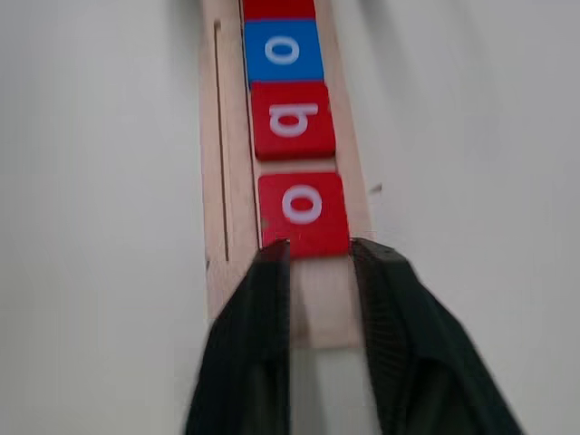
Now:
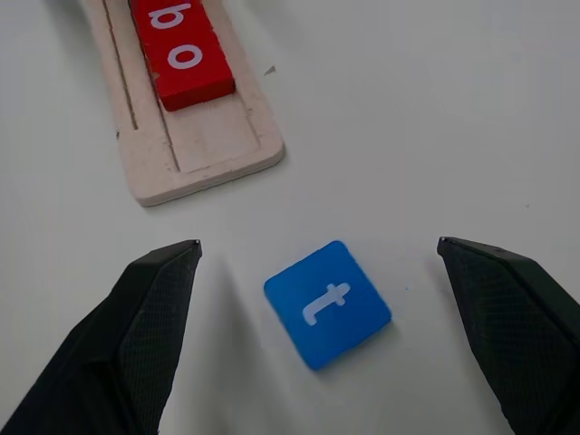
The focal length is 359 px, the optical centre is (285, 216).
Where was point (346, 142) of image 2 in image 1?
hidden
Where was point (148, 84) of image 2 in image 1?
[249, 202]
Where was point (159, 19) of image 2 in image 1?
[280, 121]
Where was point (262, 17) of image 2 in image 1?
[391, 135]
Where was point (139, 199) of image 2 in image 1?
hidden
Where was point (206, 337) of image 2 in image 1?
out of view
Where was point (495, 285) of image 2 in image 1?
on the gripper
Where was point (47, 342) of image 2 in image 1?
out of view
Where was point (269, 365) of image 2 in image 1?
out of view
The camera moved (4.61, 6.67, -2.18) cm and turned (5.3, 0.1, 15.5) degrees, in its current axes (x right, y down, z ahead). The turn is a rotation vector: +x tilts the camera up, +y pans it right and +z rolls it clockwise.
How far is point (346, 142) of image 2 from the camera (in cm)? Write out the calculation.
Match in image 1: hidden, so can't triangulate
Estimated depth ≈ 14.6 cm
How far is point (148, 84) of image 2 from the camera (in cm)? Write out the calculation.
Match in image 1: (249, 202)
Lens distortion: small
Without the rotation = (249, 202) rotated by (-5.3, -0.1, -15.5) degrees = (250, 245)
Disparity in y = 245 - 84 = 161 px
Pixels from centre = 245 - 216 = 29 px
Depth = (focal length · move down - pixels from centre · move ahead) / disparity = (359 · 6.67 - 29 · (-2.18)) / 161 = (2394.53 - (-63.22)) / 161 = 2457.75 / 161 = 15.3 cm
